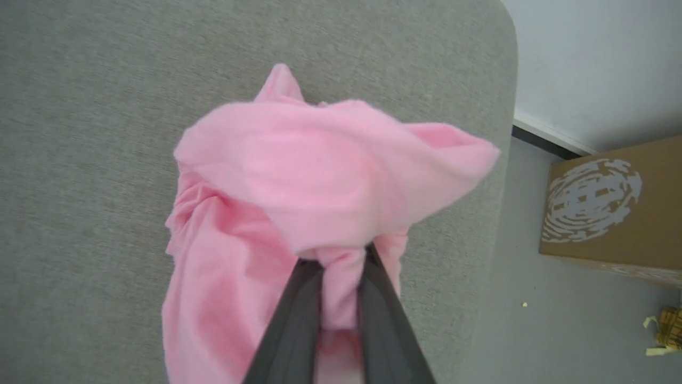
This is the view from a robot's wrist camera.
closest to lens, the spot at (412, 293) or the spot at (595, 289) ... the spot at (412, 293)
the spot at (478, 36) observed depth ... 267 mm
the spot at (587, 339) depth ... 685 mm
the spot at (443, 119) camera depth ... 232 mm
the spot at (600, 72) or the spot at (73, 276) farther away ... the spot at (600, 72)
